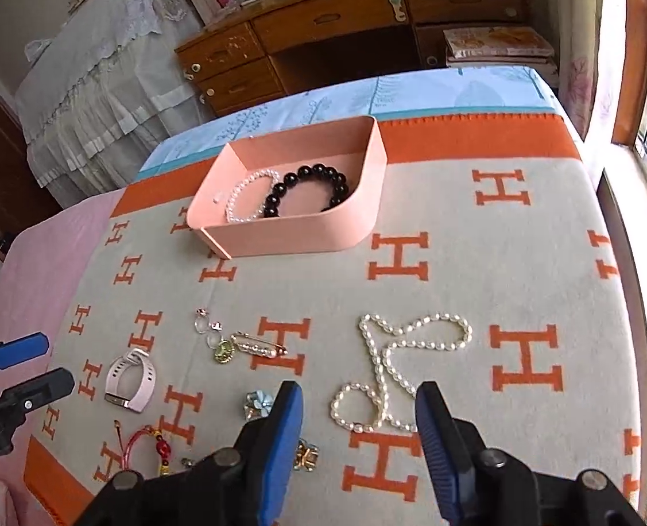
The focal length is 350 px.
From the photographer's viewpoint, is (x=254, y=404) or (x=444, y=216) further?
(x=444, y=216)

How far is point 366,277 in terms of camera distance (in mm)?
263

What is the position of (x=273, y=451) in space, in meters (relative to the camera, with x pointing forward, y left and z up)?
(0.077, 0.013, -0.046)

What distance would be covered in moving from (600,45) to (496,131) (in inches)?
14.51

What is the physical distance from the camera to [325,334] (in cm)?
24.9

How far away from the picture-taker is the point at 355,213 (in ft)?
0.863

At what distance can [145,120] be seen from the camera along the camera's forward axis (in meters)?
1.262

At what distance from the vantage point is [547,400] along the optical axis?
0.164m

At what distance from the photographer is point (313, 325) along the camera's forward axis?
0.844ft

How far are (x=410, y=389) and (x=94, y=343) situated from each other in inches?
14.79

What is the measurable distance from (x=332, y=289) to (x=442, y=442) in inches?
7.67

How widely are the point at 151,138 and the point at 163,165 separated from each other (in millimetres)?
1010

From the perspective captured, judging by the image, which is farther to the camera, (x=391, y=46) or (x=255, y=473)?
(x=391, y=46)

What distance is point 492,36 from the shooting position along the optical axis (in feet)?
2.133

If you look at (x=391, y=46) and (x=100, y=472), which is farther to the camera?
(x=391, y=46)

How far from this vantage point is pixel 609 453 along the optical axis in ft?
0.422

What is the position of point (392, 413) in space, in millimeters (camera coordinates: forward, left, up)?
(199, -42, -93)
